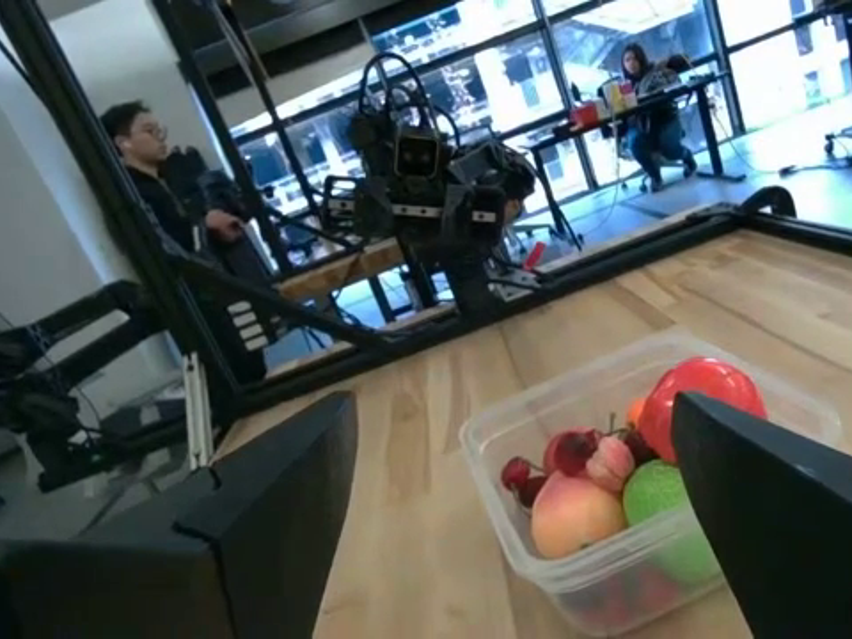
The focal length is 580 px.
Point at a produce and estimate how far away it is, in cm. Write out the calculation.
Pixel: (575, 513)
Opposite edges: (531, 528), (608, 492)
Size in the image = sqrt((608 - 531)**2 + (528 - 492)**2) = 85 px
True size ~ 4.6 cm
Depth = focal length * true size / size in the image = 580 * 4.6 / 85 = 31.4 cm
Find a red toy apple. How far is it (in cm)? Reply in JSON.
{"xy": [705, 375], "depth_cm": 30.2}
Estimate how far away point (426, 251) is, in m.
0.726
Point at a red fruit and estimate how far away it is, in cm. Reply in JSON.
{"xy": [517, 471], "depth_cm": 37.7}
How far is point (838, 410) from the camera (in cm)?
37.1
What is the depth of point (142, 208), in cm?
72.4
